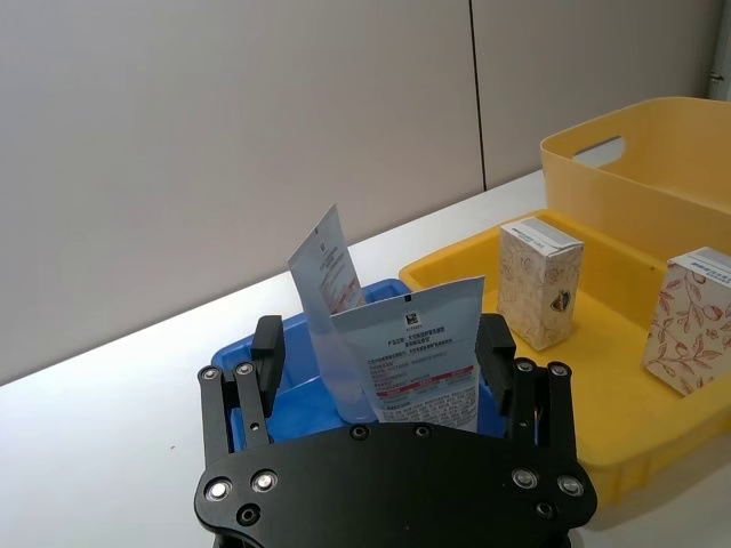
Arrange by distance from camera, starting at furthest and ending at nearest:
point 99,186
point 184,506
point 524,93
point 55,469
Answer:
point 524,93, point 99,186, point 55,469, point 184,506

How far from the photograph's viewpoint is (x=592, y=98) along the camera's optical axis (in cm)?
65.0

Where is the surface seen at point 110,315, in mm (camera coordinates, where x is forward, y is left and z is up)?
(492, 280, -45)

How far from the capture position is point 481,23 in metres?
0.516

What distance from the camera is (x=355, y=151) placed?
0.527 metres

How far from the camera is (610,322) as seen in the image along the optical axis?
40.1 centimetres

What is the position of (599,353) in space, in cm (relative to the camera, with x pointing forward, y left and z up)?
(37.7, -19.8, -6.6)

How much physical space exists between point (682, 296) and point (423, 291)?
0.678 ft

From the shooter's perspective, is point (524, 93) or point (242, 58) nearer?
point (242, 58)

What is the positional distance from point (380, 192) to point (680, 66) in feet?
1.780

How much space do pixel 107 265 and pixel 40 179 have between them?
102mm

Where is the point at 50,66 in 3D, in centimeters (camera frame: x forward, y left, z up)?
(36.6, 25.8, 17.1)

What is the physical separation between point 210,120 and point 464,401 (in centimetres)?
36.0

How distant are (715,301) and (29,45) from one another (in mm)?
533

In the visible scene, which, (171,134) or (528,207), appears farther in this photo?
(528,207)

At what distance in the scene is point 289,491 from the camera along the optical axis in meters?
0.100

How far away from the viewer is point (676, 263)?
298 millimetres

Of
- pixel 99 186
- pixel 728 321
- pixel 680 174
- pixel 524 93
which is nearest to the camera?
pixel 728 321

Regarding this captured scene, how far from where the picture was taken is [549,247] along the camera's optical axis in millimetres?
342

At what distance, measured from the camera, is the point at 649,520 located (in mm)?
268

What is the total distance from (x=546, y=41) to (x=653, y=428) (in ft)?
1.661

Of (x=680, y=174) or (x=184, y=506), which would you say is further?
(x=680, y=174)

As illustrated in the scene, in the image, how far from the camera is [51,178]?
405mm
